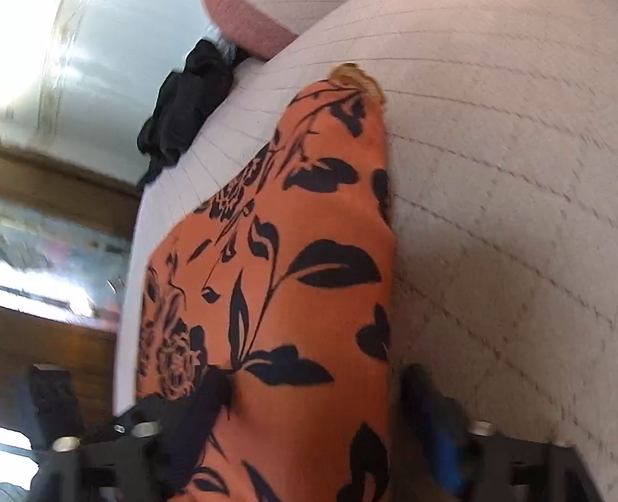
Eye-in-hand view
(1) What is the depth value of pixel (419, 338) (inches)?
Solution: 4.7
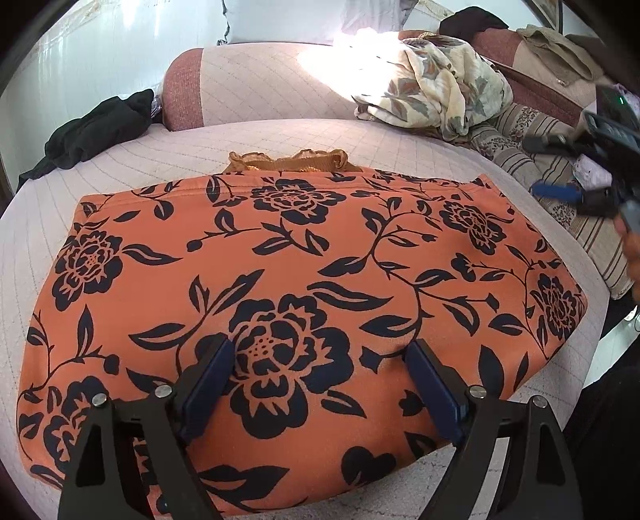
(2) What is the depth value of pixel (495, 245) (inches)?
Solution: 7.0
